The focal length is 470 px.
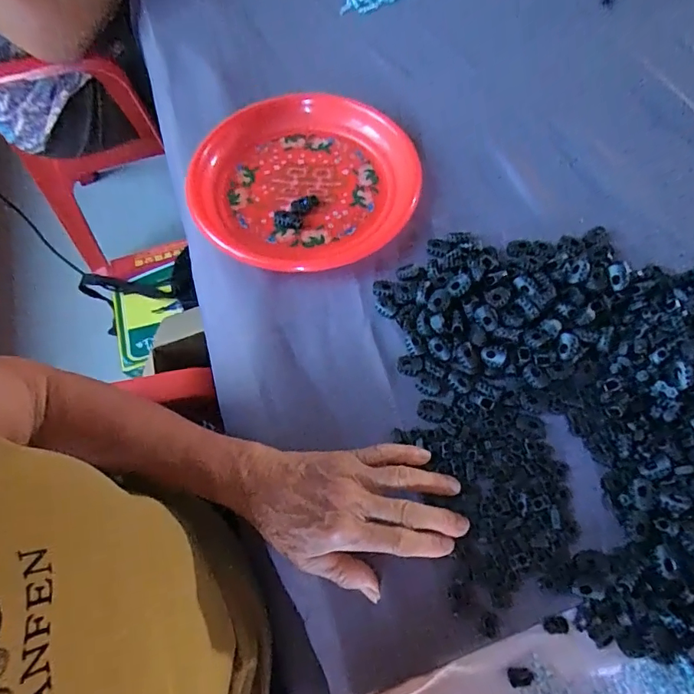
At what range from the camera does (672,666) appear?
0.987 feet

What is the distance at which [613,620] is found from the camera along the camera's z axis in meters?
0.31

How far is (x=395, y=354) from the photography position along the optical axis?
1.329 ft

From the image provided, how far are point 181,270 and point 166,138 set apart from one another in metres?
0.35

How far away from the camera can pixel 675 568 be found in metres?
0.31

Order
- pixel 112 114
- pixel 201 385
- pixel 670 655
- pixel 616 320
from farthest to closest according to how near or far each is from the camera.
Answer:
pixel 112 114 → pixel 201 385 → pixel 616 320 → pixel 670 655

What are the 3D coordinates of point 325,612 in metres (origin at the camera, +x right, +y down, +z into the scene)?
(-0.016, 0.189, 0.333)

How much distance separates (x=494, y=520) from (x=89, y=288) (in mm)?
1005

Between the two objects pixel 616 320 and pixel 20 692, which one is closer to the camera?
pixel 20 692

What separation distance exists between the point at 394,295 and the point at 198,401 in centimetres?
20.8

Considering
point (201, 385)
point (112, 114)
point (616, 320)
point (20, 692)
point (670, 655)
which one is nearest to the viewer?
point (20, 692)

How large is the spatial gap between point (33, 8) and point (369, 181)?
620mm

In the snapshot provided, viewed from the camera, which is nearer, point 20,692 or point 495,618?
point 20,692

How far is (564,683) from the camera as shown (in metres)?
0.30

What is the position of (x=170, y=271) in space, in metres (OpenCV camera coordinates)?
(-0.384, -0.164, 1.018)

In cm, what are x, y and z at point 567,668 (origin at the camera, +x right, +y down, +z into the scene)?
(14.5, 21.1, 30.8)

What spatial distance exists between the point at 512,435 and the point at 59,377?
35.3cm

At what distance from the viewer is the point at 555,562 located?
0.33 meters

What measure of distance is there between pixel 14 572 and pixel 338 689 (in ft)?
0.75

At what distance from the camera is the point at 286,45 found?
95.7 cm

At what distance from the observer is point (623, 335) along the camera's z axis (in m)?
0.38

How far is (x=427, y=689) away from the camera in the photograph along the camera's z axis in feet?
1.01

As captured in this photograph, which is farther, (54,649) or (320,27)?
(320,27)
